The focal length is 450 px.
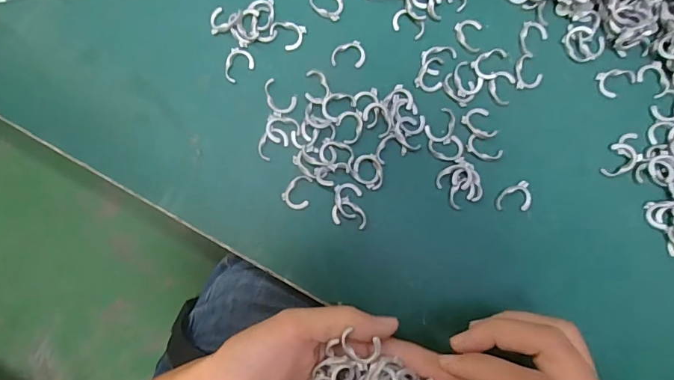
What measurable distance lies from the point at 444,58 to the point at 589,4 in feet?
0.310

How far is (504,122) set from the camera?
0.933 feet

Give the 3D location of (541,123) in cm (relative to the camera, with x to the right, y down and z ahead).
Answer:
(12.5, -4.1, 28.8)

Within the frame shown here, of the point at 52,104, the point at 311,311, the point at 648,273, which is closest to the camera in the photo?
the point at 311,311

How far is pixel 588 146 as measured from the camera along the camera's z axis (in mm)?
289

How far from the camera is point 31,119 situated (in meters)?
0.261

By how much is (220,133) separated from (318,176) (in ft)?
0.216

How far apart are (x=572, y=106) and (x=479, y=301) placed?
0.437 feet

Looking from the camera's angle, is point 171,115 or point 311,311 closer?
point 311,311

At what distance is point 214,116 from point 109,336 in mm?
882

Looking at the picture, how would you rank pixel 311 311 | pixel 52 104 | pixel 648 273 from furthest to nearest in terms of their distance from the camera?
pixel 648 273, pixel 52 104, pixel 311 311

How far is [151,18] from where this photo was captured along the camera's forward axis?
271 millimetres

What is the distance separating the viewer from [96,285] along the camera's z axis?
95.2cm

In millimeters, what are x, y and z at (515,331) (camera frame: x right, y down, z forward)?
(82, 66, 214)

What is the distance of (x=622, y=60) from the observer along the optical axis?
0.961 feet

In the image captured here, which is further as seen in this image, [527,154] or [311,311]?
[527,154]

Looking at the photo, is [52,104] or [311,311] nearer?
[311,311]

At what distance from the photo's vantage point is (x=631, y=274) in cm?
28.9

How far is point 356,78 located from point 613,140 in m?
0.163

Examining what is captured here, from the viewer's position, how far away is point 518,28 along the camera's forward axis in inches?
11.48

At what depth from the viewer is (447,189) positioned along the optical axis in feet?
0.913

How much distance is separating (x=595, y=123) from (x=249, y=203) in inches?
8.64

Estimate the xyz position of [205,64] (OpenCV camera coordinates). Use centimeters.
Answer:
(-8.2, -7.7, 27.1)
